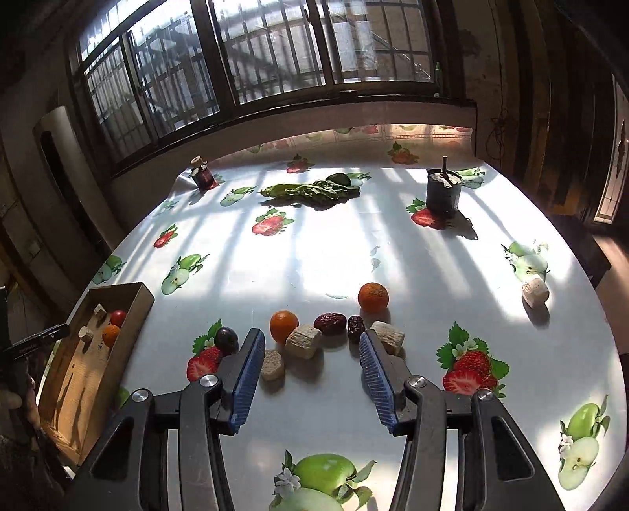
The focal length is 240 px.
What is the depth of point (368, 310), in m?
0.24
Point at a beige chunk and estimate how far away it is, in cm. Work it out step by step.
Location: (302, 343)
Endpoints: (290, 334), (317, 347)
Apparent span = √((317 − 290)² + (347 − 334)²) = 30 px
Actual span ≈ 2.7 cm
Distance = focal length × actual span / apparent span = 240 × 2.7 / 30 = 21.6 cm
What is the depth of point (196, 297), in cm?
31.2
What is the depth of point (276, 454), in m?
0.16
